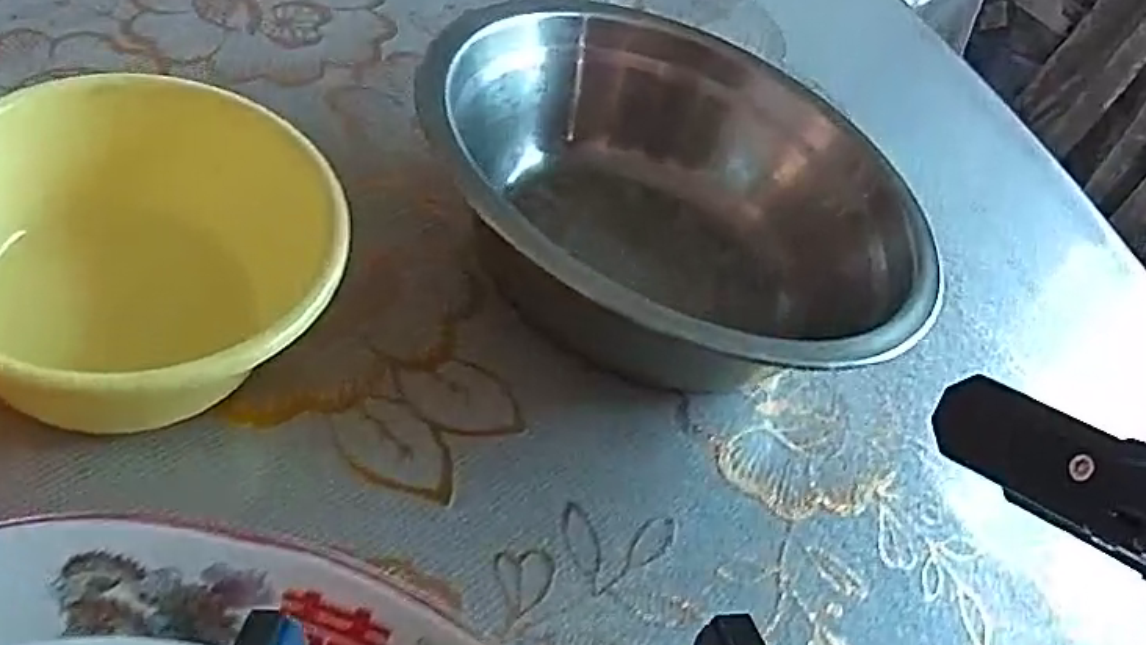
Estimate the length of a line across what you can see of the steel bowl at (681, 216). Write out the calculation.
Actual size ≈ 16.4 cm
Opposite edges: (418, 80), (921, 331)
Apparent size = √((921 - 418)² + (331 - 80)²) = 562 px
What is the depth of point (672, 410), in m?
0.290
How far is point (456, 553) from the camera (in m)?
0.236
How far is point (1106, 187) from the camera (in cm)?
208.1
